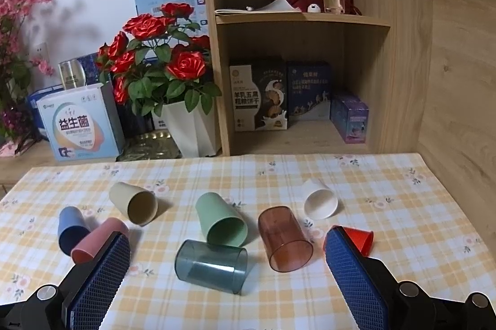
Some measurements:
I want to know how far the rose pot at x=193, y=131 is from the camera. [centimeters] 70.6 centimeters
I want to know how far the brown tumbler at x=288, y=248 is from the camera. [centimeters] 37.2 centimeters
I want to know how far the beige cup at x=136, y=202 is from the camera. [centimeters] 52.7 centimeters
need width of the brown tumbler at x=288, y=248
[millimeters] 59 millimeters
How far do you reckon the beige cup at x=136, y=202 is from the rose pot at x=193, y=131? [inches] 10.1 inches
